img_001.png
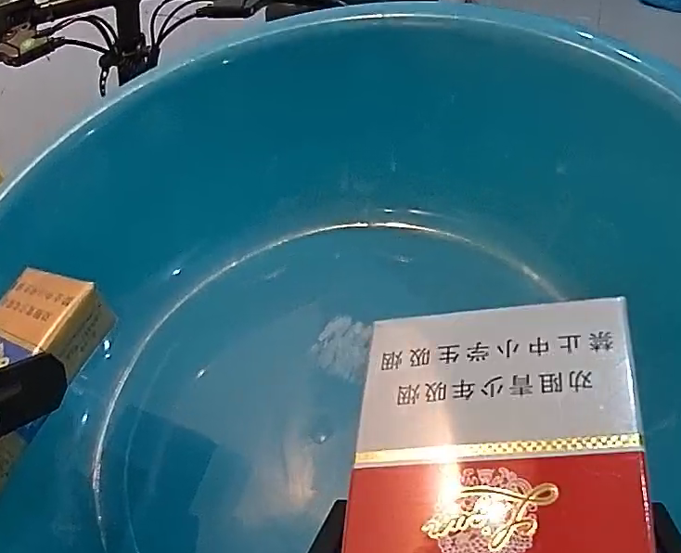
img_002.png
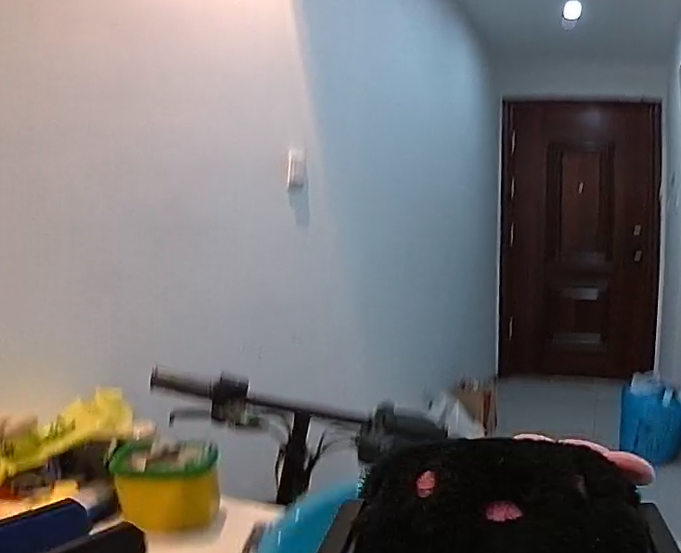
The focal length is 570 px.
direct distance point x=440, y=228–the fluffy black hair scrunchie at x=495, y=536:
2.761 meters
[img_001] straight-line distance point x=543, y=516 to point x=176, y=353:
0.214 meters
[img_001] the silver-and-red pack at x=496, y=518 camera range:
0.087 meters
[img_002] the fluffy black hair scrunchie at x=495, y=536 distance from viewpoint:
0.088 meters
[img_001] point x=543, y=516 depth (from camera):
0.084 meters
